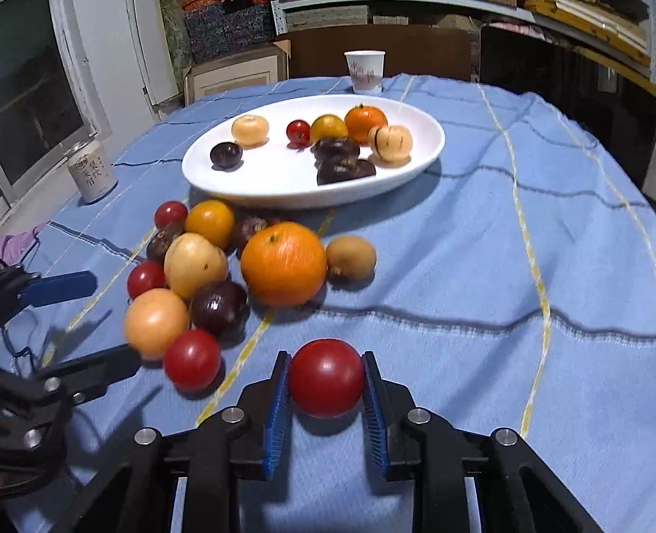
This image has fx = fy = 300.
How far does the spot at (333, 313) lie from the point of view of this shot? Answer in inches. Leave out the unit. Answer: 6
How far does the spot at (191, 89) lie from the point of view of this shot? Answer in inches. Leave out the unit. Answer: 51
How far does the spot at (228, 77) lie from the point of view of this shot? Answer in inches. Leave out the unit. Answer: 48
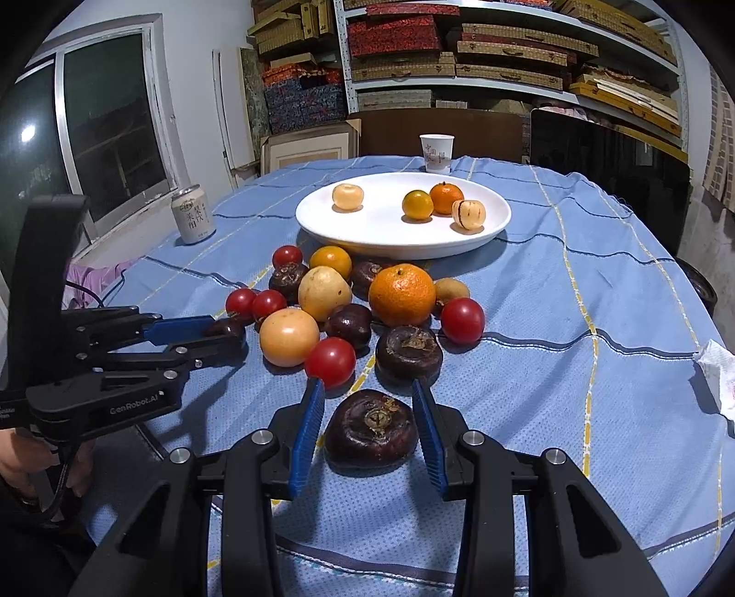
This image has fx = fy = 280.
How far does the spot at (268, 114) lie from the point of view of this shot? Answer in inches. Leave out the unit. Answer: 56
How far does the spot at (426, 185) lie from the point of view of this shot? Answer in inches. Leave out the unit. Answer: 16
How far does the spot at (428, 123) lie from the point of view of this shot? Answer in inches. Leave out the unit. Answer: 45
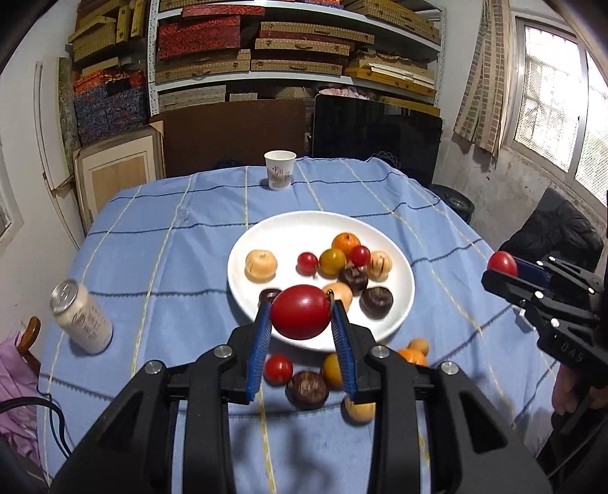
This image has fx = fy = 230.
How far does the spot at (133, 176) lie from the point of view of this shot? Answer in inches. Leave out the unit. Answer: 40
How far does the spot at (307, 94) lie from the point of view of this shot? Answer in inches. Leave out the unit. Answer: 47
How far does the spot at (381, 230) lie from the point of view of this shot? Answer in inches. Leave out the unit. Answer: 18
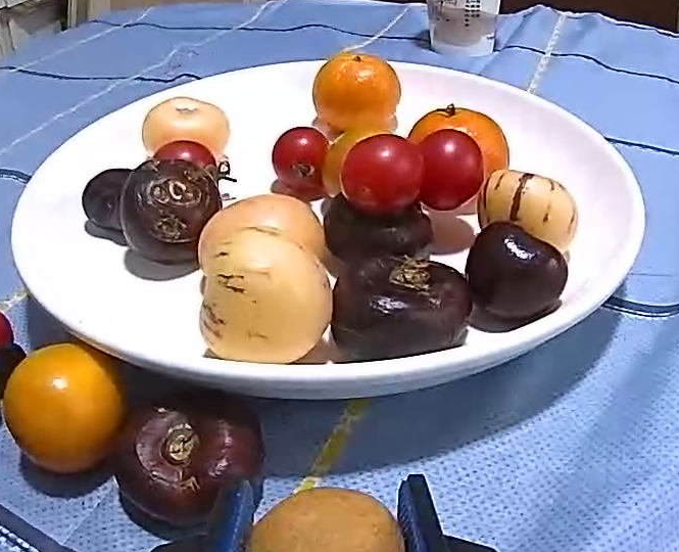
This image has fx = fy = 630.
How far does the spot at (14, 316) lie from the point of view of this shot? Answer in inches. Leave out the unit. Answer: 9
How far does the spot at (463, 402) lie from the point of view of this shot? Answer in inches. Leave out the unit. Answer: 7
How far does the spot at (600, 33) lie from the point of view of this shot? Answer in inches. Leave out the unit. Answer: 21
